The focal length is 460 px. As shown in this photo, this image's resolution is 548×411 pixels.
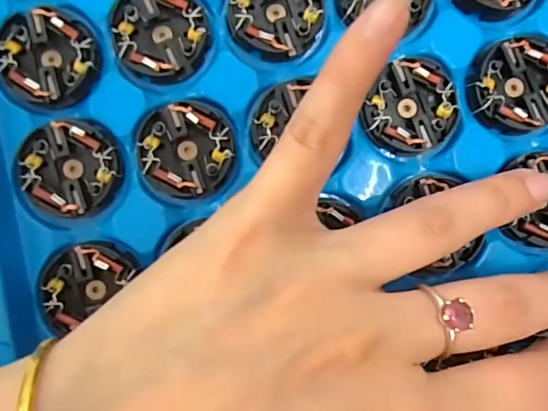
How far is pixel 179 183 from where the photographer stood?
14.7 centimetres

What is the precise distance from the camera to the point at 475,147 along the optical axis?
0.159m

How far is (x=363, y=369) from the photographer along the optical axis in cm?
10.5

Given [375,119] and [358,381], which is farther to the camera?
[375,119]

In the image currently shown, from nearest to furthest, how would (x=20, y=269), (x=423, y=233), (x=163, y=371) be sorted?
(x=163, y=371) < (x=423, y=233) < (x=20, y=269)

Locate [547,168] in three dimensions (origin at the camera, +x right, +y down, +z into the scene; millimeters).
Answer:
(91, -13, 156)

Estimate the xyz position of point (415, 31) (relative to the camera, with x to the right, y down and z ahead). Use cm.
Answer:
(4.8, -6.0, 15.7)

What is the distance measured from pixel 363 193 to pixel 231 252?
0.062 metres

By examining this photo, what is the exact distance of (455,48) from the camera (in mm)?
157

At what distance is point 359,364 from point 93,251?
0.295 feet

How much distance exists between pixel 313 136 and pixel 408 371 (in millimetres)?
60

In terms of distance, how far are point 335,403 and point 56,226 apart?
0.104 meters

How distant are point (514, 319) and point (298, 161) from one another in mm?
71

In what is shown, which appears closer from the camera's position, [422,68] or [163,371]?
[163,371]

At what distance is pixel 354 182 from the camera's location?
157 millimetres

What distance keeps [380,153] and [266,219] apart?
60 mm

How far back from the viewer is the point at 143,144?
147mm

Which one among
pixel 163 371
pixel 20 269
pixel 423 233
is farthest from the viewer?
pixel 20 269

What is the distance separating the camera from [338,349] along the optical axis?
0.106 m

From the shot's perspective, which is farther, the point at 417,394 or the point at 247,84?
the point at 247,84

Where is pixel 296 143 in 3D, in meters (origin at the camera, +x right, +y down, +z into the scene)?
(0.006, -0.016, 0.115)

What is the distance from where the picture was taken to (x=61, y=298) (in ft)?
0.481

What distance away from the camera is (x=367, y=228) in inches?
4.79
